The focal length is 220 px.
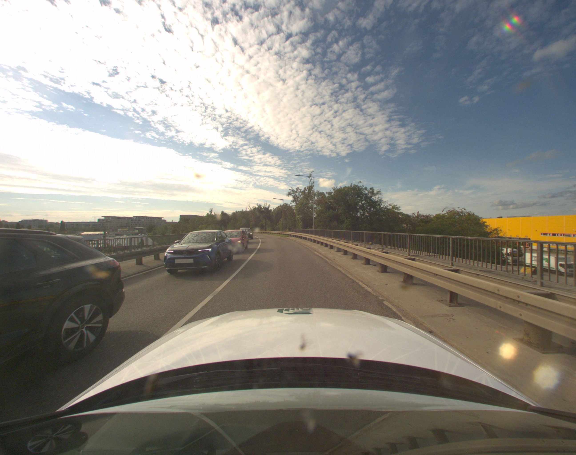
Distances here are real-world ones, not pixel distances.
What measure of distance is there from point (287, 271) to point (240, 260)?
371cm

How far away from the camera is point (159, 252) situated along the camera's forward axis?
10325mm

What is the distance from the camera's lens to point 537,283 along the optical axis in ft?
15.6

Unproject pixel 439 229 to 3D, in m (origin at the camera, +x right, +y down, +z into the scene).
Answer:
(21.20, 0.47, 31.11)

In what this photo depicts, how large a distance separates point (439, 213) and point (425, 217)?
226cm

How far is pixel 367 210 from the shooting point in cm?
3061

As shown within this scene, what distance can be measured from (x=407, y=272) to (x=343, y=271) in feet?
8.61

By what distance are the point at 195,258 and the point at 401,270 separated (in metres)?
6.13

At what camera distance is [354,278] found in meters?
6.01

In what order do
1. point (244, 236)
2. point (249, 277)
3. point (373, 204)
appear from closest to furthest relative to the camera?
point (249, 277) < point (244, 236) < point (373, 204)

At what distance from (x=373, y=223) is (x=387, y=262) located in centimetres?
2707

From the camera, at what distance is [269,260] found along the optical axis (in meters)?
9.88

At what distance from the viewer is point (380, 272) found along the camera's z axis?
625 cm

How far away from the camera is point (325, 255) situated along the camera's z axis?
10728 millimetres

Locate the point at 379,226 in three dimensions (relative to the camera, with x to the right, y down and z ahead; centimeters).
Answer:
(1147, -3, 2843)

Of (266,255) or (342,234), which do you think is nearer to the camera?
(266,255)

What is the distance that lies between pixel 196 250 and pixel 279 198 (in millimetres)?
47663

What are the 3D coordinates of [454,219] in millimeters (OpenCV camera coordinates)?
(24245, -1025, 32197)

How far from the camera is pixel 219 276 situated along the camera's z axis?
6895 millimetres

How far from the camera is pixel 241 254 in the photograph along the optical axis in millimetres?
12601

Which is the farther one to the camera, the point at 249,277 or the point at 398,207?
the point at 398,207

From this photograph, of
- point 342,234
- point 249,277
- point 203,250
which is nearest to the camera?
point 249,277

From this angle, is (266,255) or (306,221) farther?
(306,221)
